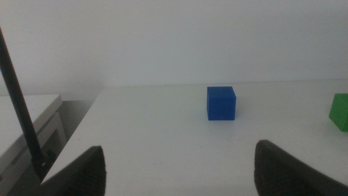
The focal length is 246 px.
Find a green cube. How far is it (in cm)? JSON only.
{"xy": [339, 111], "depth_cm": 43.3}
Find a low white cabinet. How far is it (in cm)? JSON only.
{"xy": [12, 121], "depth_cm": 53.7}
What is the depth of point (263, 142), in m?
0.110
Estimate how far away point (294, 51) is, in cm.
59.6
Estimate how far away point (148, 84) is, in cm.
65.1
